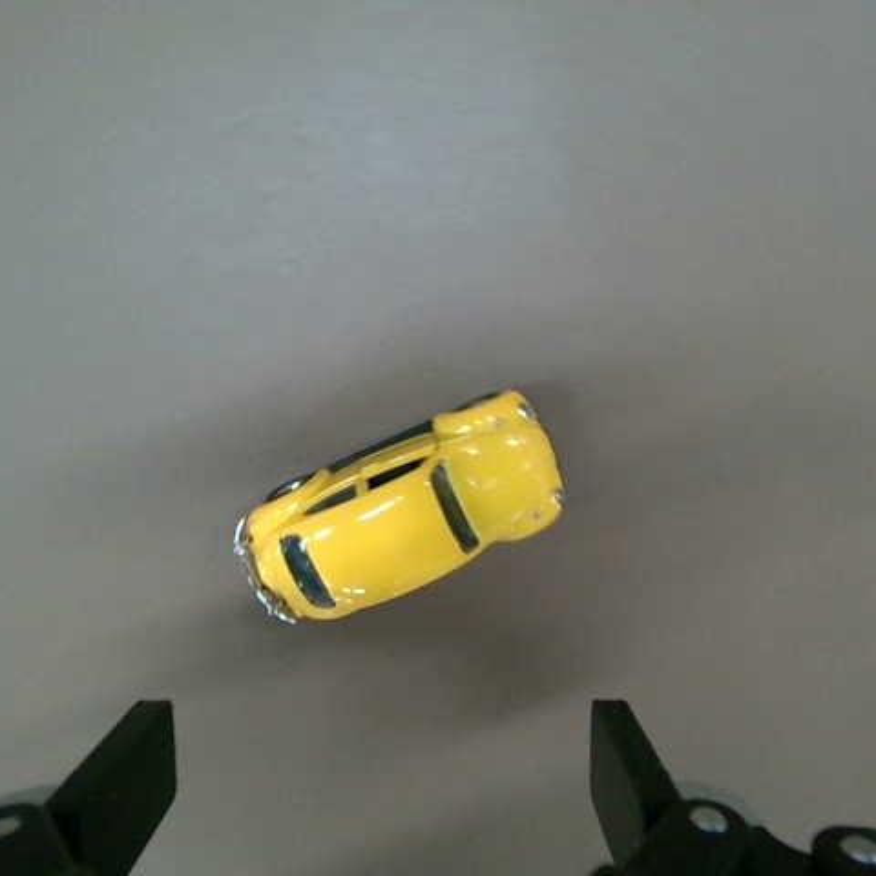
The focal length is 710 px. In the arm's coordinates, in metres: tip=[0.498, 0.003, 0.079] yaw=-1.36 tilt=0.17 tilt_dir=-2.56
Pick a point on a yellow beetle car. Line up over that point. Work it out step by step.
Yellow beetle car: pixel (364, 530)
Where the gripper would land: (384, 603)
Error right in the image ~ -0.005 m
Error up in the image ~ 0.025 m
Image right, in the arm's axes = (cos(yaw), sin(yaw)) = (cos(-1.36), sin(-1.36)) = (0.209, -0.978)
Image up, in the arm's axes = (-sin(yaw), cos(yaw)) = (0.978, 0.209)
Move = error right * image right + error up * image up = -0.005 * (0.209, -0.978) + 0.025 * (0.978, 0.209) = (0.023, 0.010) m
New position = tip + move = (0.498, 0.003) + (0.023, 0.010) = (0.521, 0.013) m
Length of the move = sqrt(0.023**2 + 0.010**2) = 0.025 m
Lined up before the move (within 0.02 m)? 0.025 >= 0.02, so no
